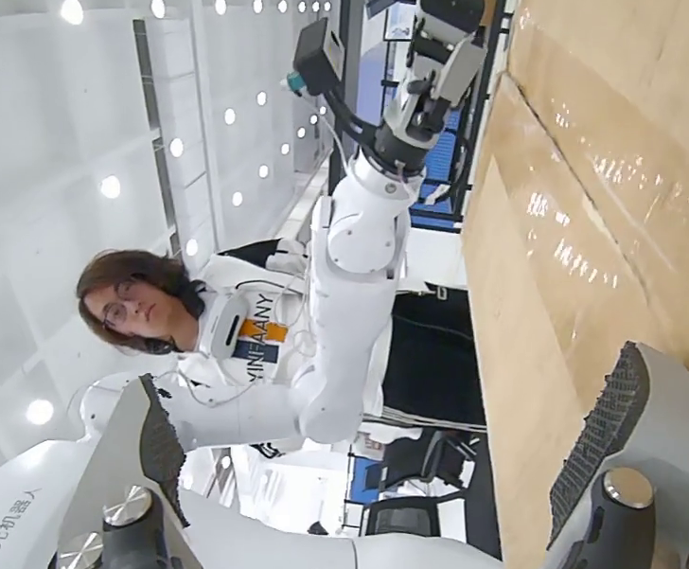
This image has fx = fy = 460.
If you measured straight from pixel x=312, y=34 to pixel x=336, y=556 with a ruler, what would you get?
approx. 0.495 m

If you measured straight from pixel x=460, y=334 to pixel x=453, y=395 with a ruler, what would you get?
approx. 0.144 m

If you measured straight from pixel x=415, y=367 to pixel x=322, y=83 with a ruler, what would you get?
approx. 0.751 m

Pixel x=415, y=367 vs pixel x=312, y=34, which is nearer the lens?
pixel x=312, y=34

